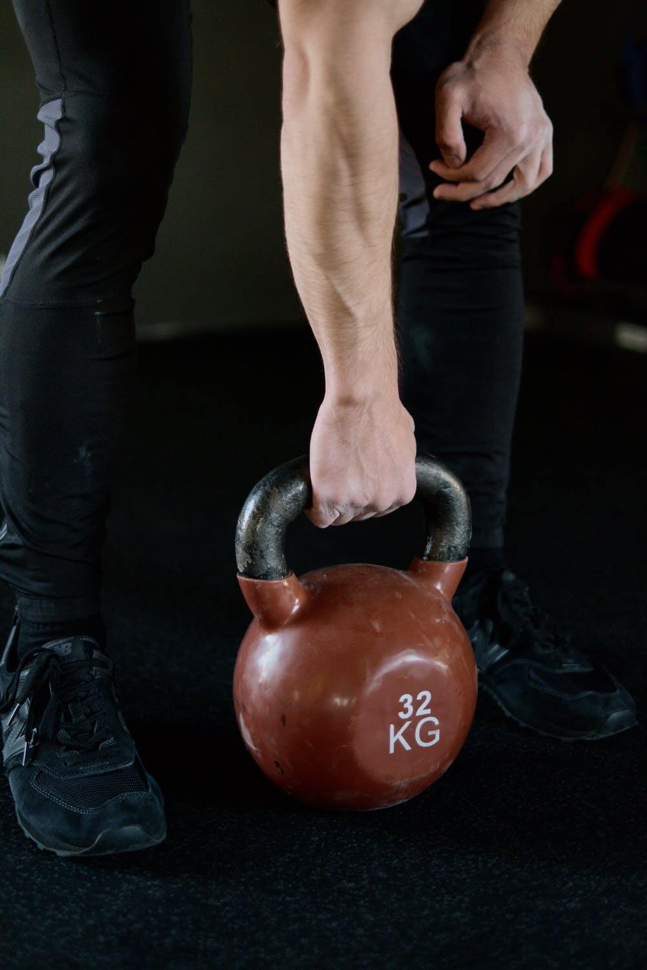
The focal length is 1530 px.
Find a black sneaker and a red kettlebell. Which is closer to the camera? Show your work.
Black sneaker: pixel (537, 665), depth ≈ 146.6 cm
Red kettlebell: pixel (353, 654), depth ≈ 122.7 cm
Comparison: 122.7 < 146.6
Answer: red kettlebell
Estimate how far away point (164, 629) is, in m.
1.678
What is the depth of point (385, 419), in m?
1.241
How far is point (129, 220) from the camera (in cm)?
132.9
